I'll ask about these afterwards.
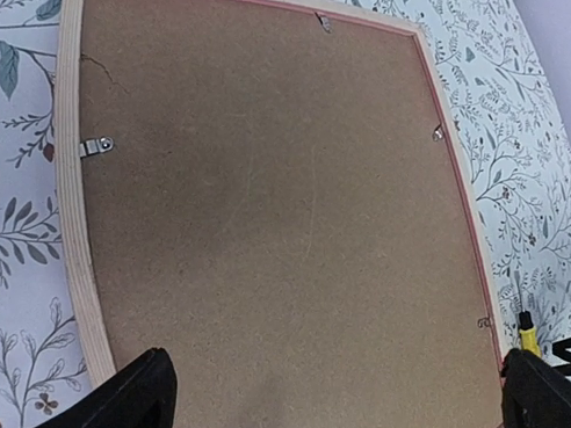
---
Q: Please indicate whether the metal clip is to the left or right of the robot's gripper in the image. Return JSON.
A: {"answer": "left"}
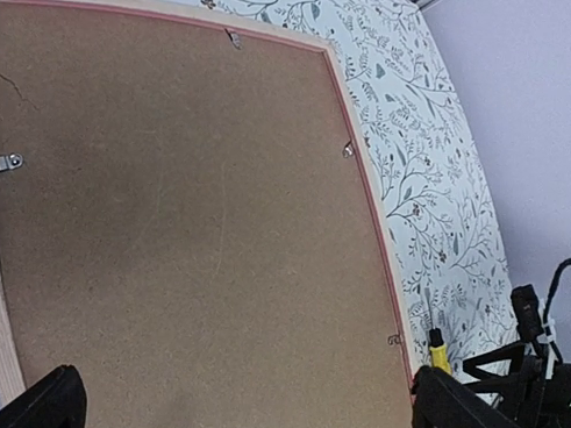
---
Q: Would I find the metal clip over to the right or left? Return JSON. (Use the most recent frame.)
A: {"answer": "left"}
